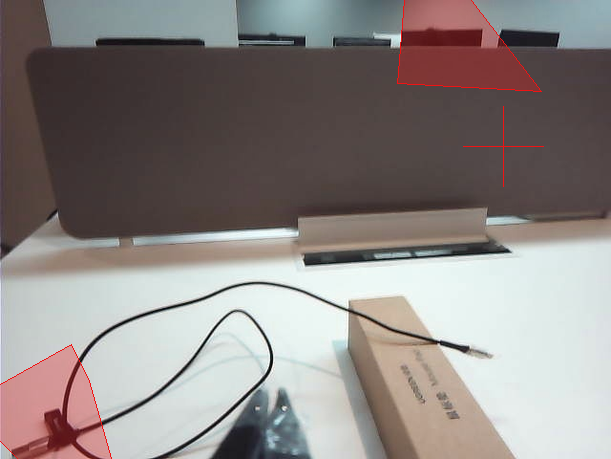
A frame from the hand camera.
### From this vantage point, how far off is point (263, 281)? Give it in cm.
67.7 centimetres

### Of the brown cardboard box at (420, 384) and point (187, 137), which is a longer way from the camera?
point (187, 137)

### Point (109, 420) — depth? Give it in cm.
41.3 centimetres

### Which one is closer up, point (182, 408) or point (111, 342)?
point (182, 408)

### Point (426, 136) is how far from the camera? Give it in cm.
79.6 centimetres

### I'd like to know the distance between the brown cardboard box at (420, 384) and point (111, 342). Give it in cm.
37.6 centimetres

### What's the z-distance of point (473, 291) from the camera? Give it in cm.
64.5 centimetres

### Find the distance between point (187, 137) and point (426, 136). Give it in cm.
42.5 centimetres

